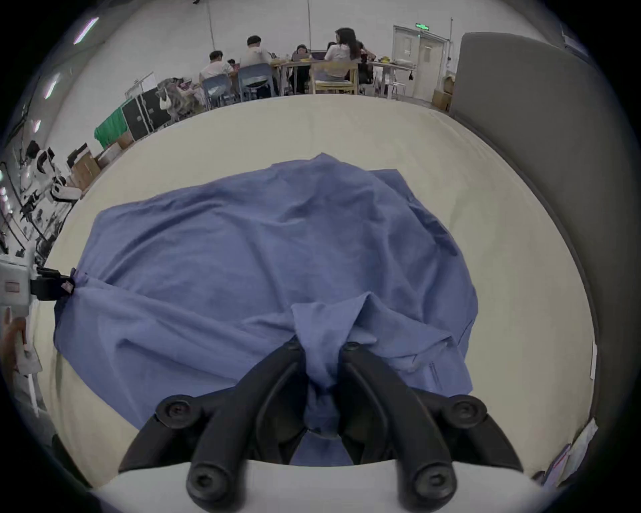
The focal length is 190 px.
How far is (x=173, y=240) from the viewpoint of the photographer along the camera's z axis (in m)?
0.191

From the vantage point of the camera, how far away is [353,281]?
0.482 feet

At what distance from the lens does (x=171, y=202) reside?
231 mm

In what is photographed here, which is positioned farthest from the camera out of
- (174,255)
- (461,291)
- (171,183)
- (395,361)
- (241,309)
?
(171,183)

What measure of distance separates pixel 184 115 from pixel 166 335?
437.5 centimetres

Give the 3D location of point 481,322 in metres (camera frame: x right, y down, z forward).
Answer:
(0.154, 0.062, 0.132)

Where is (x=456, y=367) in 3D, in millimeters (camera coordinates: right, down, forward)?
(103, 83, 103)

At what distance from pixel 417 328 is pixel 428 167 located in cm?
29.7

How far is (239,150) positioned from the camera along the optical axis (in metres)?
0.325

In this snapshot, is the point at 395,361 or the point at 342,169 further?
the point at 342,169

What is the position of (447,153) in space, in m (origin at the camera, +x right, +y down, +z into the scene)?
(0.283, -0.231, 0.322)

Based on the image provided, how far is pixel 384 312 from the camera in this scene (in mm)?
103

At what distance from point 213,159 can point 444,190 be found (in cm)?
42.1

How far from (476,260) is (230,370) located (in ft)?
0.834

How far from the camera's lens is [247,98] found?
206.6cm

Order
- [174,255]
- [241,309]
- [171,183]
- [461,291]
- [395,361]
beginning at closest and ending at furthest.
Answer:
1. [395,361]
2. [461,291]
3. [241,309]
4. [174,255]
5. [171,183]

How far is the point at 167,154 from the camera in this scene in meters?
0.391

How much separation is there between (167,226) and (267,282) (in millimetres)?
186

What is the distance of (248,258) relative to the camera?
17.1 cm

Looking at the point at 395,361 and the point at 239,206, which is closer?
the point at 395,361

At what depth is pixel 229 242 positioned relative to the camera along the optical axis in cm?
18.4

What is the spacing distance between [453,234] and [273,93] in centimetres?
316.6
